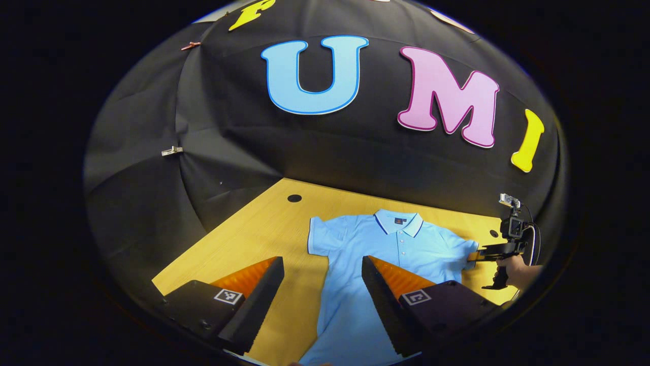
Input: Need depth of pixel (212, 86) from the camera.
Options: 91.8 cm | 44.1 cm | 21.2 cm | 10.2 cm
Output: 44.1 cm
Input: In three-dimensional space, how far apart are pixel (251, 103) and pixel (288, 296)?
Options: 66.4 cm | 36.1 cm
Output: 66.4 cm
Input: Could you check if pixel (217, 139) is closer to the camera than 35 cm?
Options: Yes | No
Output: No
